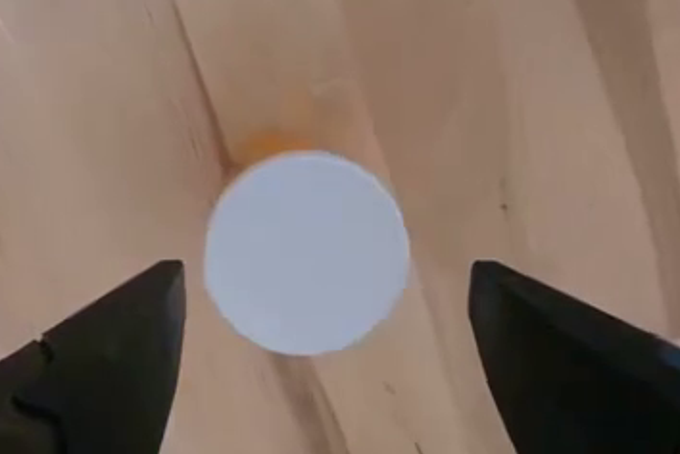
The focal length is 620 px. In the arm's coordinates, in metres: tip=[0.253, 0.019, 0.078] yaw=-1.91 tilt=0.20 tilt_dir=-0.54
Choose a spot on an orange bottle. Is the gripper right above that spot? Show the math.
Orange bottle: pixel (306, 251)
Spot straight below the gripper: (319, 241)
Gap right in the image: about -0.002 m
Gap up in the image: about -0.002 m
Image right, in the arm's axes = (cos(yaw), sin(yaw)) = (cos(-1.91), sin(-1.91)) = (-0.333, -0.943)
Image up, in the arm's axes = (-sin(yaw), cos(yaw)) = (0.943, -0.333)
Move = gap right * image right + gap up * image up = -0.002 * (-0.333, -0.943) + (-0.002) * (0.943, -0.333) = (-0.001, 0.003) m
Goal = tip + move = (0.253, 0.019) + (-0.001, 0.003) = (0.252, 0.022) m
Distance to move = sqrt((-0.001)^2 + 0.003^2) = 0.003 m
Lined up (within 0.02 m)? 0.003 < 0.02, so yes
